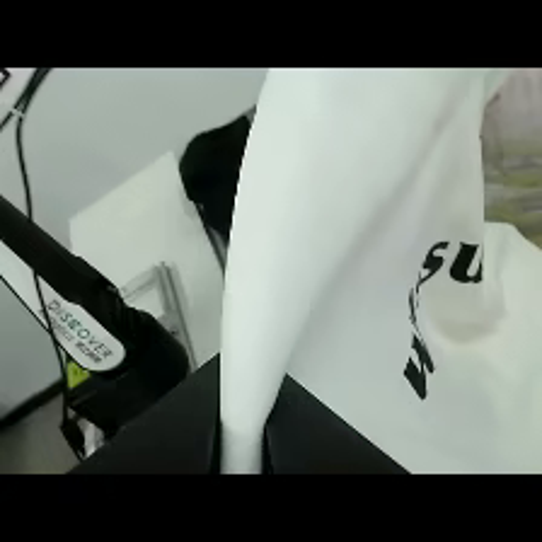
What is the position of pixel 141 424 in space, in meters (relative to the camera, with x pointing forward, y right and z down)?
(0.135, -0.023, 0.031)

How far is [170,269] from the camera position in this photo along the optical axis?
2.946ft

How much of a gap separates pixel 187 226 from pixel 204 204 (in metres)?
0.055

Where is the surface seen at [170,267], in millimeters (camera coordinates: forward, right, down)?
(902, -105, -52)

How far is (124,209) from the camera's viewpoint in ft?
3.575

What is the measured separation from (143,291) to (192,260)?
0.093m

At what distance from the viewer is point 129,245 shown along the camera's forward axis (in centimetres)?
100.2

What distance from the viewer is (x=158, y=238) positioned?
3.179ft

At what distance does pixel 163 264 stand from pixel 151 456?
0.797 metres

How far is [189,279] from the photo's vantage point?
85.9 centimetres

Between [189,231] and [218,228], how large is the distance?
2.68 inches

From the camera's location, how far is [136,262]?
0.954m

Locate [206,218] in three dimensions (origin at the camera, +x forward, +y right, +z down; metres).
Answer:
(0.920, -0.047, -0.133)

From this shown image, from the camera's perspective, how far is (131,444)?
0.424 feet

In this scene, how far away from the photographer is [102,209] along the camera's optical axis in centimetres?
113.6

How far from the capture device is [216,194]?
88.3 cm
